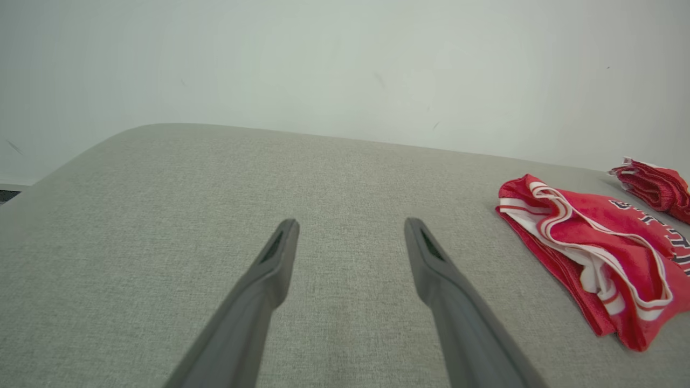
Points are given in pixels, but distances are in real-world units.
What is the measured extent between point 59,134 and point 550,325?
3.329 feet

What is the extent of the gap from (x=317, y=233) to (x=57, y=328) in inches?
7.14

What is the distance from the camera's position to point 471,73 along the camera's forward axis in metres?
0.595

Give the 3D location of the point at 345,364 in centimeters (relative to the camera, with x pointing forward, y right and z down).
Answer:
(15.8, 0.2, 10.8)

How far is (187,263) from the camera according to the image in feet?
0.655

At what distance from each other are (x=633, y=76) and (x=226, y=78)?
3.177 ft

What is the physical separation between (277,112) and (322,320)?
0.532 metres

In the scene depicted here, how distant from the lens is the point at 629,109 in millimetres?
654

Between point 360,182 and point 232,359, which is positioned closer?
point 232,359

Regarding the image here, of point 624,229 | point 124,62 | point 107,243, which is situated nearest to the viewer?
point 107,243

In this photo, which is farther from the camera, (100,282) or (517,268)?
(517,268)

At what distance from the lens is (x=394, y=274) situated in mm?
214

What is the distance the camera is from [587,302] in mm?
209

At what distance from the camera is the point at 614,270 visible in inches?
7.87

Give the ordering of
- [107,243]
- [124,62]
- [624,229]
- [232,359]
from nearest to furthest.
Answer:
1. [232,359]
2. [107,243]
3. [624,229]
4. [124,62]

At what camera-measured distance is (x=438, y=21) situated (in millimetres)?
537

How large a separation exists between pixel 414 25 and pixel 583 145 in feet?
1.911

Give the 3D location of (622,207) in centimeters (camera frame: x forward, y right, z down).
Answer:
(27.8, 30.8, 2.4)

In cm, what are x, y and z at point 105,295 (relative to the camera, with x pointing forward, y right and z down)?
(17.3, -16.0, 7.4)

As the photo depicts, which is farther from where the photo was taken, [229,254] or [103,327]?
[229,254]

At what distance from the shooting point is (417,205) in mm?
294

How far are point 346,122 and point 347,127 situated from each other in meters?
0.015

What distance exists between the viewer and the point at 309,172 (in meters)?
0.326
